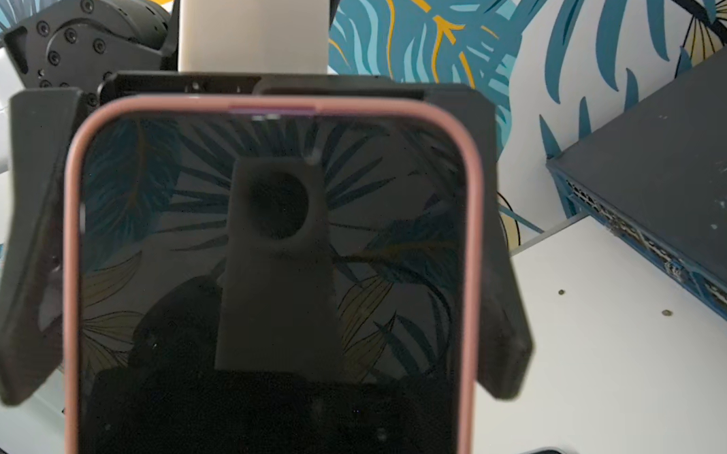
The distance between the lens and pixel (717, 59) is 55.9 cm.
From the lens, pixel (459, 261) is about 8.5 cm away.
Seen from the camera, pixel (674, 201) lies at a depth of 44.3 cm.
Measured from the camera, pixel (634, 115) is 57.2 cm away.
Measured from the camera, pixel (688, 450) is 33.5 cm away.
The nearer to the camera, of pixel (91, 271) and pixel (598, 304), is pixel (91, 271).
